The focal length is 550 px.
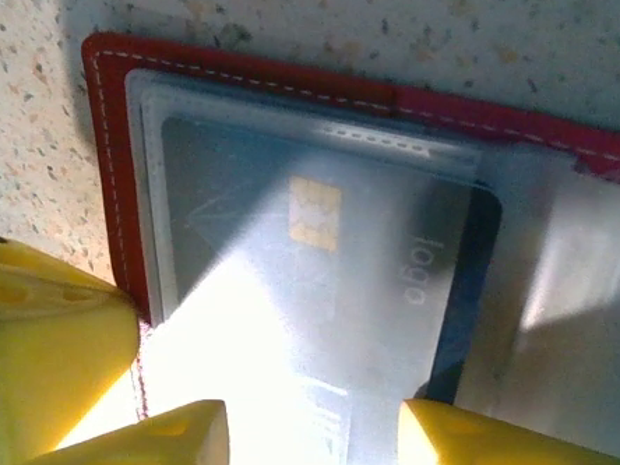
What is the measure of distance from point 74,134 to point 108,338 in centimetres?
4.5

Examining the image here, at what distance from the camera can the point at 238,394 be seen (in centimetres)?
11.5

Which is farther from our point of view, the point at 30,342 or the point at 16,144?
the point at 16,144

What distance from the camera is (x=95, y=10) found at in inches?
3.93

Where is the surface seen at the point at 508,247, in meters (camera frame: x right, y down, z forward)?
(0.027, 0.002, 0.074)

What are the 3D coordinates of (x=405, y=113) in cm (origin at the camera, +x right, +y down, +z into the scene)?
(1.3, -1.7, 7.7)

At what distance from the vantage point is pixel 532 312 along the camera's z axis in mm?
81

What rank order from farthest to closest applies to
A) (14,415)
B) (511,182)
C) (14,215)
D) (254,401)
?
(14,215), (254,401), (14,415), (511,182)

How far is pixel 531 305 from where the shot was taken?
8.0 cm

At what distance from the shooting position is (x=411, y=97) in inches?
3.00

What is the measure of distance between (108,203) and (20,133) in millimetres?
37

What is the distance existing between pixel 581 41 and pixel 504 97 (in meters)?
0.01

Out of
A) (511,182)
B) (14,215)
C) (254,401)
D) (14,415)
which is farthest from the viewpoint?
(14,215)

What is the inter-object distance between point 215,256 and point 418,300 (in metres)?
0.04

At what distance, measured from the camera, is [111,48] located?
0.10 m

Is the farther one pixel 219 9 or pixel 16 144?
pixel 16 144

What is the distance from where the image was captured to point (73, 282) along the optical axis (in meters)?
0.12

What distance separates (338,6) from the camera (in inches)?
3.03

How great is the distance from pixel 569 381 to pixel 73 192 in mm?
111

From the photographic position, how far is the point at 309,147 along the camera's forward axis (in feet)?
0.26

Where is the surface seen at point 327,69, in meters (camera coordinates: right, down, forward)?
(0.003, -0.025, 0.082)

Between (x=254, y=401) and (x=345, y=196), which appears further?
(x=254, y=401)

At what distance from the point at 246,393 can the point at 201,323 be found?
0.69 inches
